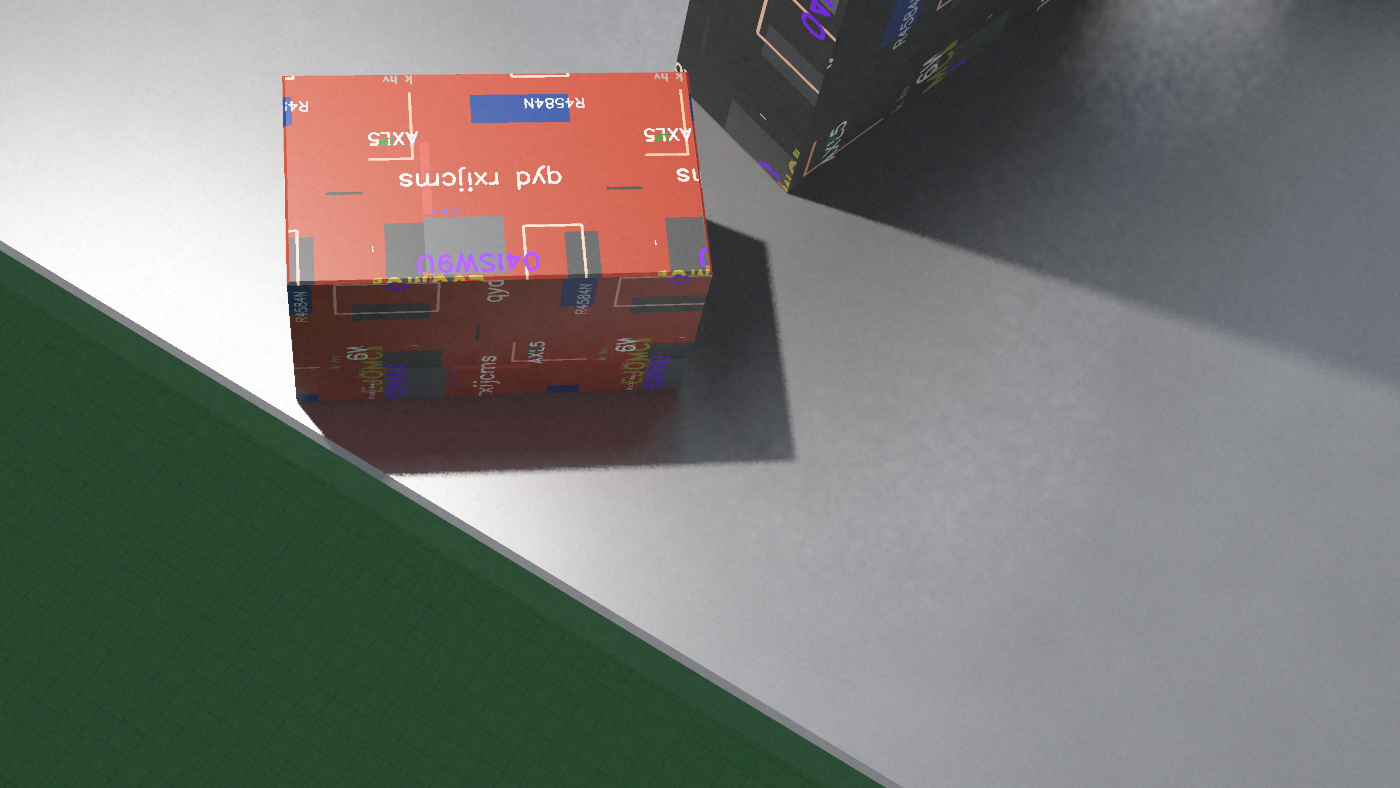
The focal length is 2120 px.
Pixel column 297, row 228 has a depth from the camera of 57 centimeters.
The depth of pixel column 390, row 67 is 68 centimeters.
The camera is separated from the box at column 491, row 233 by 58 centimeters.
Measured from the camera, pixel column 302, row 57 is 68 centimeters away.
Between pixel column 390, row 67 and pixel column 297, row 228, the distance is 13 centimeters.
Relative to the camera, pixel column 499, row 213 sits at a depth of 58 centimeters.
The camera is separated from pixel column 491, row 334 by 60 centimeters.
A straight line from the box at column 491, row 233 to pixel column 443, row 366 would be 5 centimeters long.
